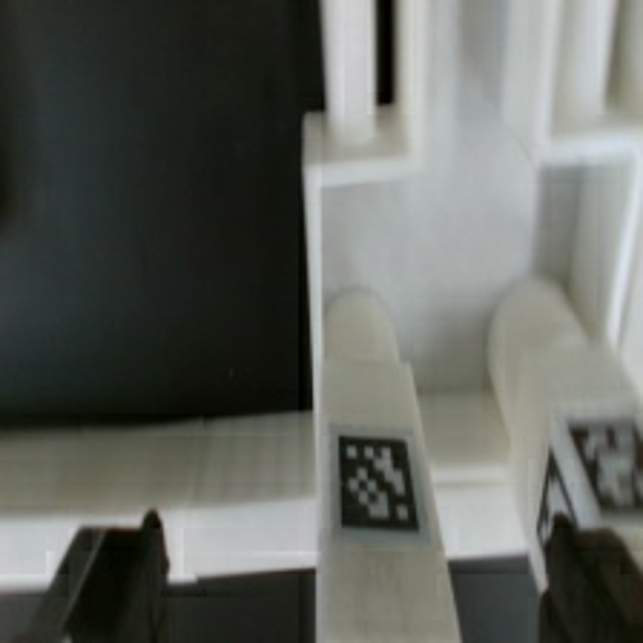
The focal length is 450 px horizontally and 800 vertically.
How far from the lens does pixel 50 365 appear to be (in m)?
0.183

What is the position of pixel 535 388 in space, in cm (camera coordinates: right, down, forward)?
(6.7, 1.3, 14.7)

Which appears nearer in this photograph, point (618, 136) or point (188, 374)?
point (618, 136)

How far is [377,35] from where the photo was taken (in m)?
0.148

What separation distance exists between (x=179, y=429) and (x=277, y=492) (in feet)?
0.154

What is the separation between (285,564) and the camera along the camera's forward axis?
176 millimetres

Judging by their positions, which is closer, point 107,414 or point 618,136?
point 618,136

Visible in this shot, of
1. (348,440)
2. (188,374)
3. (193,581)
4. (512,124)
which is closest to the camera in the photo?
(348,440)

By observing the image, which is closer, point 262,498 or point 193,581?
point 262,498

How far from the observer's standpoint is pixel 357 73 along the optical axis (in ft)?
0.442

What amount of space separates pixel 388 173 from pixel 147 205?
0.288ft

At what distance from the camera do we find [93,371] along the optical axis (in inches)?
7.22

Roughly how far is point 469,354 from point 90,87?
149 mm

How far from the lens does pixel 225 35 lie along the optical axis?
0.147 metres

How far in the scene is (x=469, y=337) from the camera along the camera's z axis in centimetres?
18.1

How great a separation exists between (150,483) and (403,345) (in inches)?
4.04

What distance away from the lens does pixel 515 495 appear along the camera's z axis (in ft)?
0.524

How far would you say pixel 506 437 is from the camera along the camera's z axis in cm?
17.4

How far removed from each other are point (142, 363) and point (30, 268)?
0.044 meters

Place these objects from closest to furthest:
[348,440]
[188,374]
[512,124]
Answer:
[348,440] → [512,124] → [188,374]

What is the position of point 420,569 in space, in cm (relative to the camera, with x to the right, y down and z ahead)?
(2.3, 3.5, 11.0)

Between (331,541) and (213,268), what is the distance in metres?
0.084

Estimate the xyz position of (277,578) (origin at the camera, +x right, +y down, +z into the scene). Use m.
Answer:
(-0.024, 0.071, 0.220)
